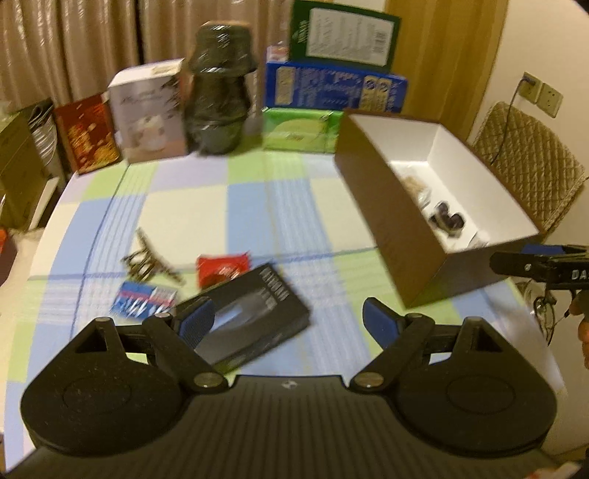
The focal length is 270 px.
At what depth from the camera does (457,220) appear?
0.404 metres

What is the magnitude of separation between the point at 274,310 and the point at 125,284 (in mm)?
185

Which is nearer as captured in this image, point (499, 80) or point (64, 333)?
point (64, 333)

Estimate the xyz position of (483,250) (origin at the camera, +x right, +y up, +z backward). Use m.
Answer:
(0.219, -0.018, -0.252)

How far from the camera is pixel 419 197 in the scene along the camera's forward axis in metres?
0.462

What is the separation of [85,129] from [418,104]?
89.7cm

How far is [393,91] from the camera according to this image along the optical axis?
46.7 cm

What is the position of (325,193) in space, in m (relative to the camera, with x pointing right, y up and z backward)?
(0.064, 0.072, -0.476)

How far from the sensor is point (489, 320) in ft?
1.025

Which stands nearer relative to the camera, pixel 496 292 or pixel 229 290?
pixel 229 290

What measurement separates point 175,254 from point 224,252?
70mm

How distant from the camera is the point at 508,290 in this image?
0.349 m

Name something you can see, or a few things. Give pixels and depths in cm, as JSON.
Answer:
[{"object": "blue packet", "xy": [144, 300], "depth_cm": 27.6}, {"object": "black flat box", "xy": [250, 316], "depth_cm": 26.3}, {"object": "green carton", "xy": [344, 33], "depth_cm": 38.5}, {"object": "red packet", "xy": [220, 268], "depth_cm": 32.8}, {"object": "blue carton", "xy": [335, 86], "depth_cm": 46.0}, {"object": "green pack", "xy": [300, 129], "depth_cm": 51.8}]

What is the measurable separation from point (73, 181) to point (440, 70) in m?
1.033

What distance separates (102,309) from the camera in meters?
0.286

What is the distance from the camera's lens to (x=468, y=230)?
0.439 metres

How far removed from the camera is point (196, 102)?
1.451 feet

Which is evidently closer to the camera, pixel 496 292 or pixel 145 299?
pixel 145 299
